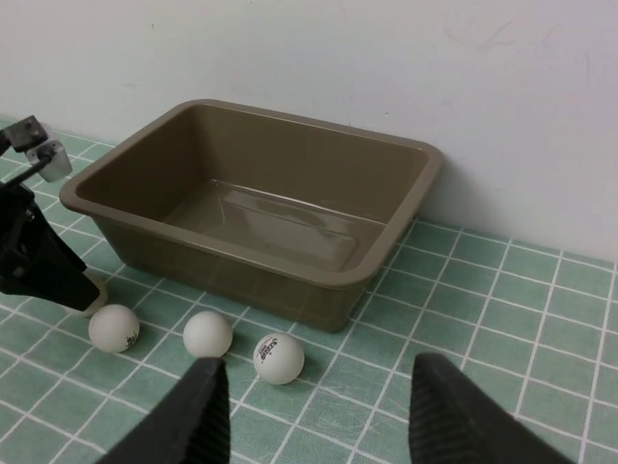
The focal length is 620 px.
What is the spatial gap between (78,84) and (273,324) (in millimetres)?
445

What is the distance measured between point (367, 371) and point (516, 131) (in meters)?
0.258

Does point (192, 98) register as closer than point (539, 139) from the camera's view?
No

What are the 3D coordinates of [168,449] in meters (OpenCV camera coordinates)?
(-0.019, 0.029, 0.082)

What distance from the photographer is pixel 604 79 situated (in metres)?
0.512

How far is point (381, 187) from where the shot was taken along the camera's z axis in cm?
64.0

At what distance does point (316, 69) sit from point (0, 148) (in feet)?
1.000

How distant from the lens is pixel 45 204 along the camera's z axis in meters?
0.732

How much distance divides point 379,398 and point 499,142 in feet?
0.875

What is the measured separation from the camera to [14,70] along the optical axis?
0.828 meters

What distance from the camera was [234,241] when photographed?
2.120 ft

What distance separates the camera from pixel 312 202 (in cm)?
69.1

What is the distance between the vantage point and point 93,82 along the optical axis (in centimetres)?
77.4

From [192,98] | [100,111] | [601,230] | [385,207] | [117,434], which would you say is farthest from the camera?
[100,111]

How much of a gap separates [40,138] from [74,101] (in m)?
0.385

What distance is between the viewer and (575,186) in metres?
0.579

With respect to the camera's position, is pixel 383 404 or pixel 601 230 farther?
pixel 601 230

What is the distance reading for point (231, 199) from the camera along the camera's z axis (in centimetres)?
70.9

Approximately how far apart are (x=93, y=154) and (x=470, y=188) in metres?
0.488

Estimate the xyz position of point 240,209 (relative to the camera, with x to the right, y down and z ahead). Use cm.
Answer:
(-7.7, -2.6, 69.6)

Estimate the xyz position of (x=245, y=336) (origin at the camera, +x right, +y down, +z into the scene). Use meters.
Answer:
(-0.056, 0.092, 0.542)

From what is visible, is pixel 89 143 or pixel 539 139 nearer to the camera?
pixel 539 139

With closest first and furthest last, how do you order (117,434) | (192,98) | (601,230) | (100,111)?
1. (117,434)
2. (601,230)
3. (192,98)
4. (100,111)
